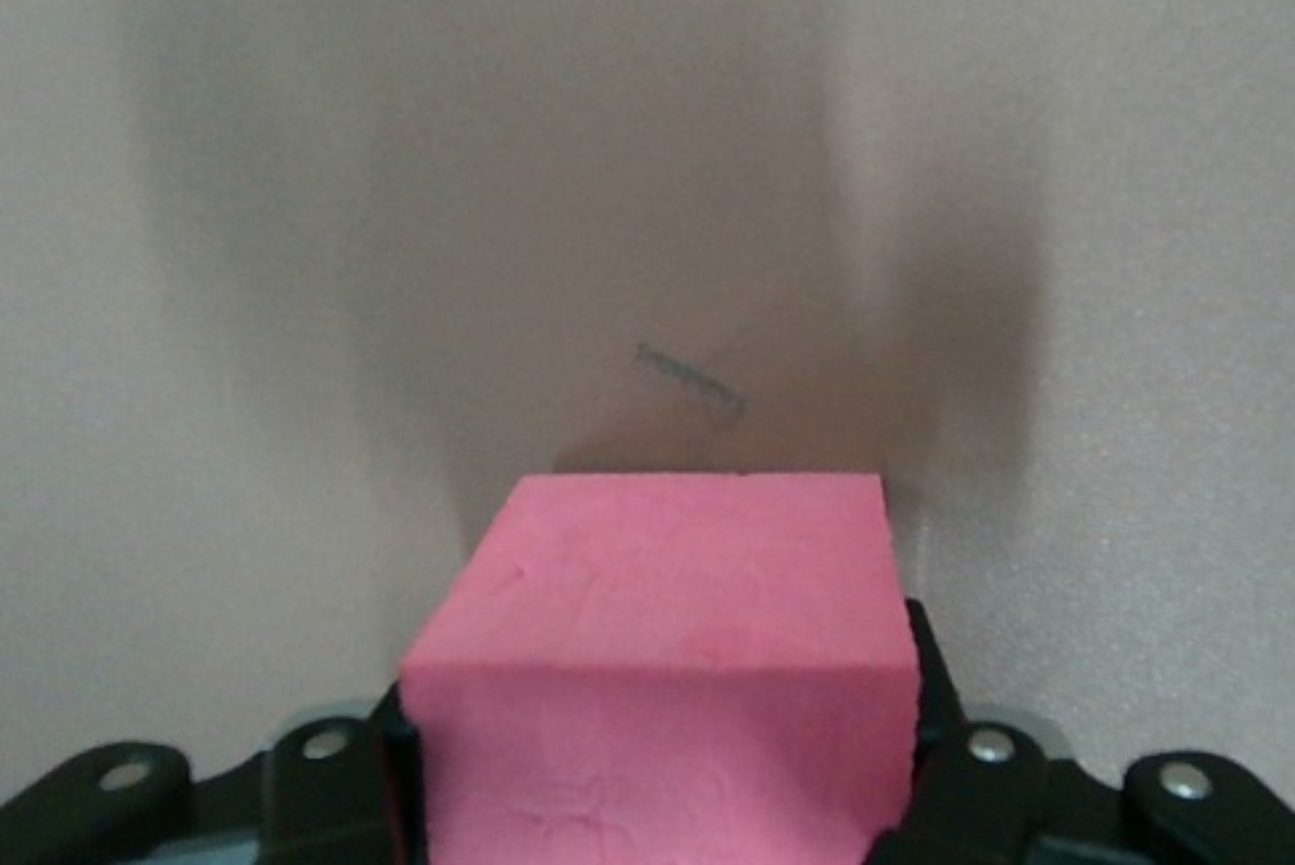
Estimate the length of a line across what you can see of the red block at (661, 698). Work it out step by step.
Real size ≈ 5.7 cm
Edges: (402, 698), (916, 698)
Size in the image = 916 - 402 = 514 px
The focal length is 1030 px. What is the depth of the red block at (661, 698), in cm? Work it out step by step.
Depth = focal length × real size / size in the image = 1030 × 5.7 / 514 = 11.4 cm
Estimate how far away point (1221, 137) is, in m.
0.151
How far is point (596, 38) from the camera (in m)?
0.160
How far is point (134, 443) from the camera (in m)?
0.184
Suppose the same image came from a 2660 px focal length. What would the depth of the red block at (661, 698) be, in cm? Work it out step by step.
Depth = focal length × real size / size in the image = 2660 × 5.7 / 514 = 29.5 cm
